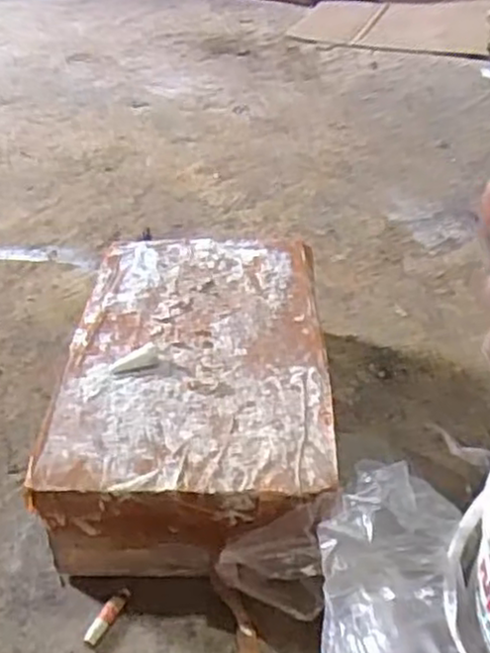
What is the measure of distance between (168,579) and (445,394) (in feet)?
0.903

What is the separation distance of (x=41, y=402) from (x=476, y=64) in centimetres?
108.8

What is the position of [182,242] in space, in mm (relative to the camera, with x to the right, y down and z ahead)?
(-54, -72, 613)

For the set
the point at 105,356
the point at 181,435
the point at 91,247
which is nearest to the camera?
the point at 181,435

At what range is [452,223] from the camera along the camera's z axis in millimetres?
827

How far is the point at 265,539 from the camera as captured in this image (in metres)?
0.409

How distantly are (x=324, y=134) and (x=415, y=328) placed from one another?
0.477 metres

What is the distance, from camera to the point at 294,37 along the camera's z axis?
1448mm

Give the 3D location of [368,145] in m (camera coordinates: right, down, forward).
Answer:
(0.175, -0.255, 0.999)

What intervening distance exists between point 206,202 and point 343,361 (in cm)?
33.0

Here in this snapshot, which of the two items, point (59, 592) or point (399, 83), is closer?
point (59, 592)

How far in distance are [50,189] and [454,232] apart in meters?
0.501

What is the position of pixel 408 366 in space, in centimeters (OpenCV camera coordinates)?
(14.0, 3.4, 61.8)

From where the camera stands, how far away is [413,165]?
3.134 ft

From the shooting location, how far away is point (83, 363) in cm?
48.7

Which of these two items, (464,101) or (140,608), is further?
(464,101)

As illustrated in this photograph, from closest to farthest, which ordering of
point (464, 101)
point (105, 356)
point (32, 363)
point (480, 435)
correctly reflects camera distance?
point (105, 356) < point (480, 435) < point (32, 363) < point (464, 101)

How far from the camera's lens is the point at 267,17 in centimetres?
159.3

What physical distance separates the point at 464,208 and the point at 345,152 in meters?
0.204

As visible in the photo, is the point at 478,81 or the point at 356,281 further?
the point at 478,81

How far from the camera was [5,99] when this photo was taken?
1157 mm

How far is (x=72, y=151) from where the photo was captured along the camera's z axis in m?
0.987

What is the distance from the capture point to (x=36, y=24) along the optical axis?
1.491 metres
